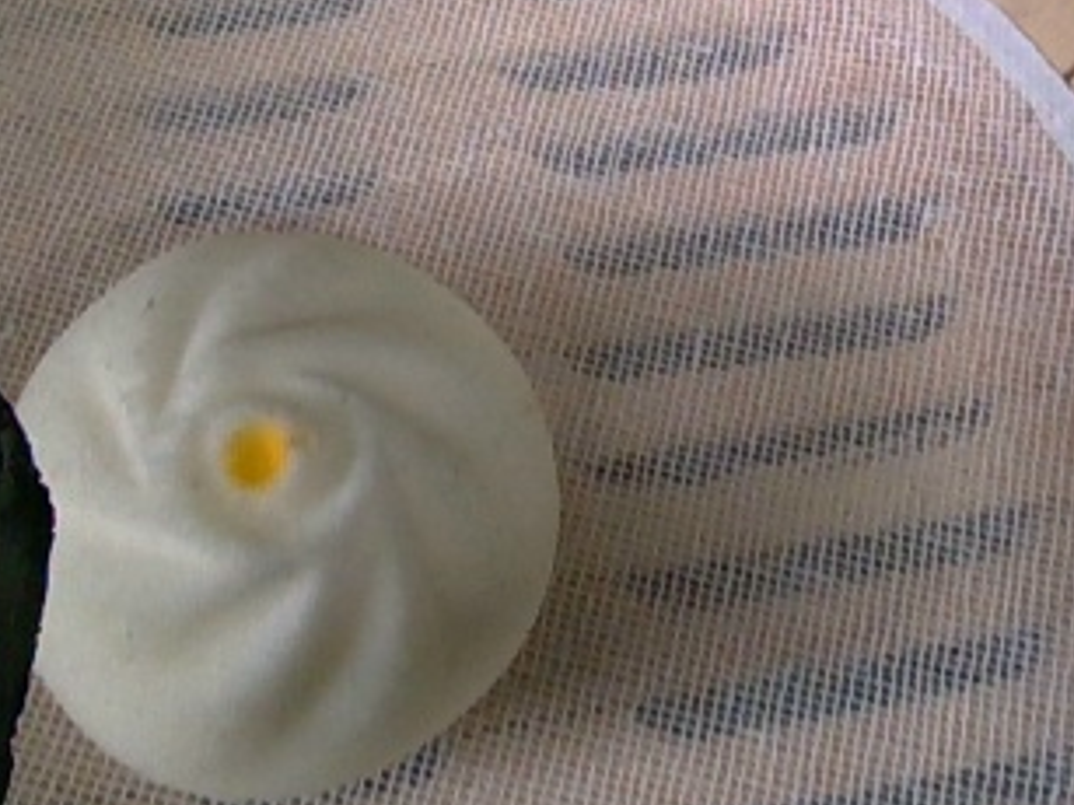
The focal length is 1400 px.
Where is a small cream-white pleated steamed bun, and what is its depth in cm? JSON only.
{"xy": [292, 442], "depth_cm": 12.5}
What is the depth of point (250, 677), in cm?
12.4
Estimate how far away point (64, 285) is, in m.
0.17
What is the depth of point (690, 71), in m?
0.18
